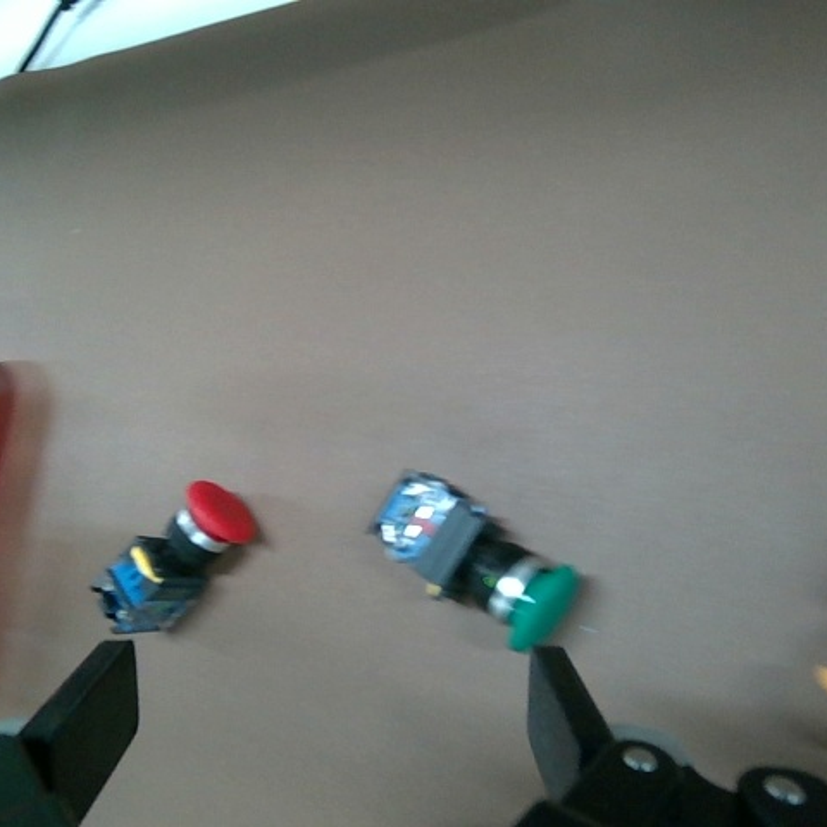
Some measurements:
Assuming grippers parked at each side edge of the image and the closer one picks things up, will the right gripper pick up the red button at <181, 543>? Answer: No.
Turning the picture a quarter turn counterclockwise, is the green switch at <491, 578> then above or below the red button at <181, 543>? Answer: Above.
